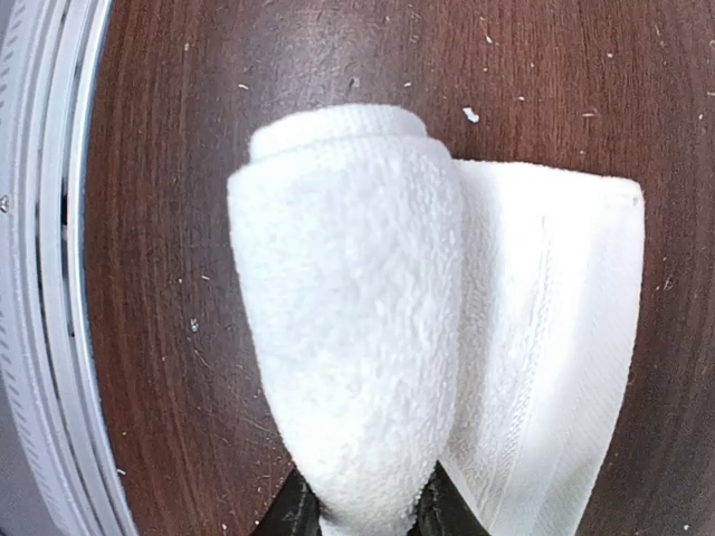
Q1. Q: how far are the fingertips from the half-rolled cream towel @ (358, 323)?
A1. 2.1 inches

